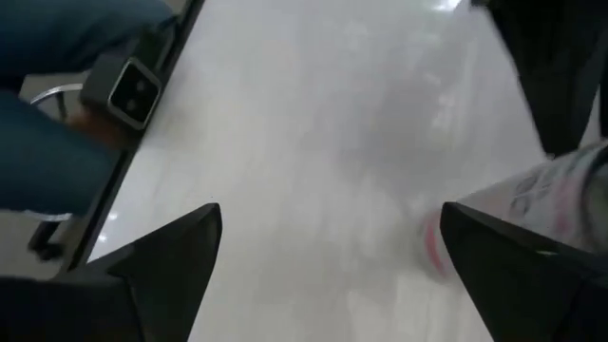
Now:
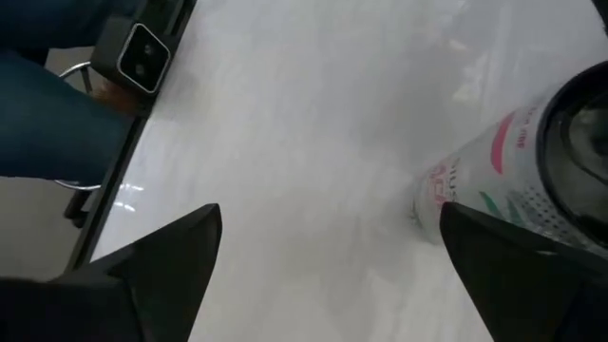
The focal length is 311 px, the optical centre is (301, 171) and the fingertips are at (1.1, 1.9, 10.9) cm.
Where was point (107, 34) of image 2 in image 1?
[98, 71]
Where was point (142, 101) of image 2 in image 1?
[130, 135]
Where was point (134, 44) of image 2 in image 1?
[125, 81]
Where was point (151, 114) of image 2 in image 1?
[139, 147]
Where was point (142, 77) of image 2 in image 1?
[132, 112]
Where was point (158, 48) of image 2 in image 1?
[148, 86]
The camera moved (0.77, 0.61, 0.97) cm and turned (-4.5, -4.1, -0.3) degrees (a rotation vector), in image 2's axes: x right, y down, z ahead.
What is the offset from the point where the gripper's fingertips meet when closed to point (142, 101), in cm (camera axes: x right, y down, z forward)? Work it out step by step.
In image 1: (130, 135)
Lens distortion: small
Without the rotation = (130, 135) rotated by (4.5, 4.1, 0.3) degrees = (156, 111)
Disparity in x = 156 - 142 = 14 px
Pixels from centre = 156 - 301 = -145 px
Depth = (focal length * move right - pixels from centre * move ahead) / disparity = (311 * 0.77 - (-145) * 0.97) / 14 = (239.47 - (-140.65)) / 14 = 380.12 / 14 = 27.2 cm
Right of the camera ~ -14.1 cm
Down from the camera ~ -6.2 cm
From the fingertips = (right, down, depth) - fingertips = (-14.1, -6.2, 27.2) - (1.1, 1.9, 10.9) = (-15.2, -8.1, 16.3) cm
Between the fingers? no
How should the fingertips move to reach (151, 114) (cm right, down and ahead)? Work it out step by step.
In image 1: (139, 147)
Lens distortion: small
Without the rotation = (139, 147) rotated by (4.5, 4.1, 0.3) degrees = (165, 123)
Disparity in x = 165 - 151 = 14 px
Pixels from centre = 165 - 301 = -136 px
Depth = (focal length * move right - pixels from centre * move ahead) / disparity = (311 * 0.77 - (-136) * 0.97) / 14 = (239.47 - (-131.92)) / 14 = 371.39 / 14 = 26.5 cm
Right of the camera = (x - centre x) * depth / focal length = (151 - 301) * 26.5 / 311 = -12.8 cm
Down from the camera = (y - centre y) * depth / focal length = (114 - 171) * 26.5 / 311 = -4.9 cm
From the fingertips = (right, down, depth) - fingertips = (-12.8, -4.9, 26.5) - (1.1, 1.9, 10.9) = (-13.9, -6.8, 15.6) cm
Between the fingers? no
